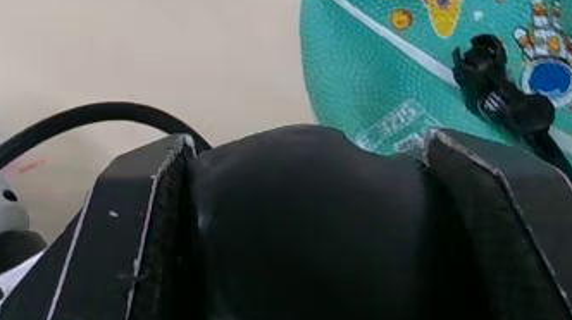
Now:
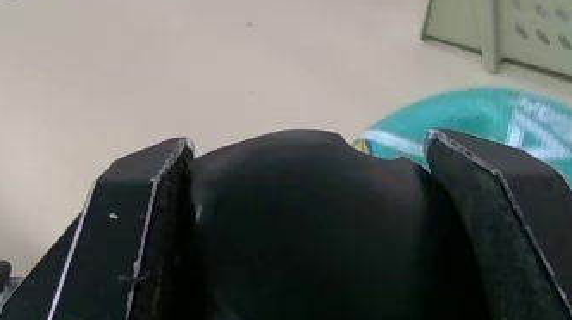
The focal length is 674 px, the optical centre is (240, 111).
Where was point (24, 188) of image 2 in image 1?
out of view
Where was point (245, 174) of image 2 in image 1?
on the gripper
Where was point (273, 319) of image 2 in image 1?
on the gripper
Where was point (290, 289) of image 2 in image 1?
on the gripper
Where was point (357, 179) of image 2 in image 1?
on the gripper
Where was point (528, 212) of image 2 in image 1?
on the gripper
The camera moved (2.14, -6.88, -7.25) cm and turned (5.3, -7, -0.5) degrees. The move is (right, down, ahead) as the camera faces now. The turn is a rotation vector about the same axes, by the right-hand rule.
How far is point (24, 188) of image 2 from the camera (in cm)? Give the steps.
Match in image 1: out of view, so can't triangulate
Depth by eye ≈ 51.0 cm
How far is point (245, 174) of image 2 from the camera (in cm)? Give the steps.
Match in image 1: it moves with the camera, so can't triangulate
Depth by eye ≈ 8.3 cm
